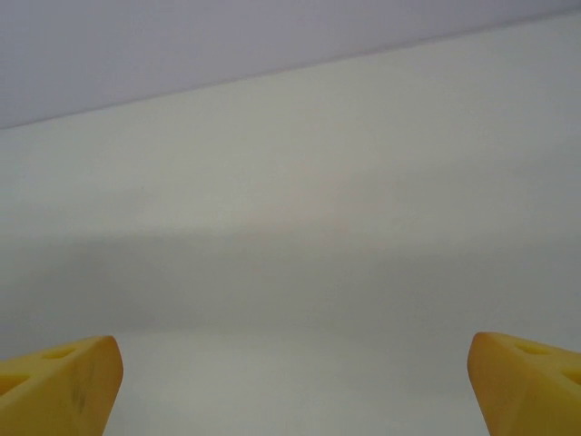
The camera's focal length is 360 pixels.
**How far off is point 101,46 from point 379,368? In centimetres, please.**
about 57.1 cm

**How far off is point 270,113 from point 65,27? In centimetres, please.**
about 33.2 cm

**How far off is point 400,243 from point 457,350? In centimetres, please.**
about 9.2 cm

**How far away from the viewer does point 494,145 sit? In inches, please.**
about 13.0 in

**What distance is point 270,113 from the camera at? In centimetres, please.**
about 46.2 cm

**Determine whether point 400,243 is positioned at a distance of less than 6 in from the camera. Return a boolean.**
false

